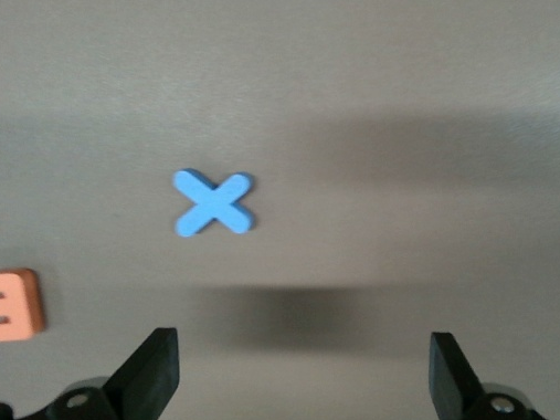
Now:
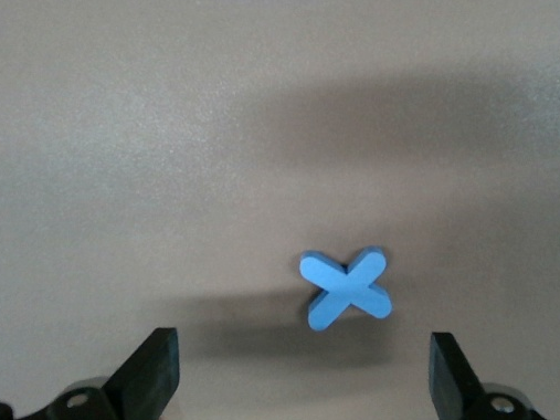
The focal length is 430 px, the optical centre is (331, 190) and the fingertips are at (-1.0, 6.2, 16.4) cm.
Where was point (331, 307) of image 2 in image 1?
[197, 219]
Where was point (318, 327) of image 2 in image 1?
[184, 234]
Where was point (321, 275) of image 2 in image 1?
[191, 188]
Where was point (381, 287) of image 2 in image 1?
[246, 210]
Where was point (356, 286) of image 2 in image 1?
[218, 202]
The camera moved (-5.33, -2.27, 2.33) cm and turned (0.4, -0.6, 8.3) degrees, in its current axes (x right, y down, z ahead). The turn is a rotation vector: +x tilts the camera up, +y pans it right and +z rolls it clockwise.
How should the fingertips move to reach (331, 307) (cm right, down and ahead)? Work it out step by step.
Match in image 1: (197, 219)
Lens distortion: small
Corrected for the turn = (197, 219) rotated by (-0.4, 0.6, -8.3) degrees = (208, 241)
Parallax in x = 208 - 331 = -123 px
Pixels from centre = 208 - 331 = -123 px
Depth = (focal length × move right - pixels from centre × move ahead) / parallax = (430 × (-5.33) - (-123) × 2.33) / (-123) = (-2291.9 - (-286.59)) / (-123) = -2005.31 / (-123) = 16.3 cm
Right of the camera = (x - centre x) × depth / focal length = (331 - 331) × 16.3 / 430 = 0.0 cm
Down from the camera = (y - centre y) × depth / focal length = (307 - 190) × 16.3 / 430 = 4.4 cm
Offset = (right, down, depth) - fingertips = (0.0, 4.4, 16.3) - (-1.0, 6.2, 16.4) = (1.0, -1.8, -0.1) cm
Would the fingertips close on that exact spot? maybe
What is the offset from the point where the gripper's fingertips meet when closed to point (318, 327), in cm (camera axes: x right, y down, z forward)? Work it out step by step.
Match in image 1: (184, 234)
Lens distortion: small
Corrected for the turn = (184, 234) rotated by (-0.4, 0.6, -8.3) degrees = (197, 257)
Parallax in x = 197 - 318 = -121 px
Pixels from centre = 197 - 331 = -134 px
Depth = (focal length × move right - pixels from centre × move ahead) / parallax = (430 × (-5.33) - (-134) × 2.33) / (-121) = (-2291.9 - (-312.22)) / (-121) = -1979.68 / (-121) = 16.4 cm
Right of the camera = (x - centre x) × depth / focal length = (318 - 331) × 16.4 / 430 = -0.5 cm
Down from the camera = (y - centre y) × depth / focal length = (327 - 190) × 16.4 / 430 = 5.2 cm
Offset = (right, down, depth) - fingertips = (-0.5, 5.2, 16.4) - (-1.0, 6.2, 16.4) = (0.5, -1.0, 0.0) cm
Would the fingertips close on that exact spot? yes
